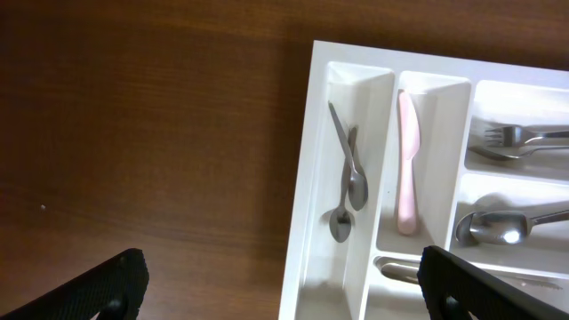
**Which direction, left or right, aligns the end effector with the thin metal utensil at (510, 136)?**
Pretty sure it's right.

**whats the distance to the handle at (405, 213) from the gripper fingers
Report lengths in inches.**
It's 12.0 in.

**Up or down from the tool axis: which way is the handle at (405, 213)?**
In the gripper's own frame, the vertical direction toward the handle at (405, 213) is down.

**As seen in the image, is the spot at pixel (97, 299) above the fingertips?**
No.

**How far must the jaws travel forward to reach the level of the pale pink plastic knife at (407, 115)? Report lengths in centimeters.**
The pale pink plastic knife at (407, 115) is 26.8 cm ahead.

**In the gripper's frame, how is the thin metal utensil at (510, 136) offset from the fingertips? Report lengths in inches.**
Using the gripper's own axes, the move from the fingertips to the thin metal utensil at (510, 136) is 10.7 in to the right, 2.1 in down and 9.9 in forward.

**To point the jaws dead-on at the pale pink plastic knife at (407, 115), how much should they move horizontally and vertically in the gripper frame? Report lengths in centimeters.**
The sideways and vertical offset from the gripper's axis to the pale pink plastic knife at (407, 115) is 14.9 cm to the right and 3.2 cm down.

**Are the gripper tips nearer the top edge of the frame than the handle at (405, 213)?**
No.

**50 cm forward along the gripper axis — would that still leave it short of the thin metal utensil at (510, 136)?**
no

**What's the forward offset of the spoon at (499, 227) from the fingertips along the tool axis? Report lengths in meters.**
0.206 m from the fingertips.

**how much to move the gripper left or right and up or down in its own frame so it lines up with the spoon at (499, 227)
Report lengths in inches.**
In the gripper frame, pointing the fingers straight at the spoon at (499, 227) calls for a shift of 10.2 in to the right and 6.0 in down.

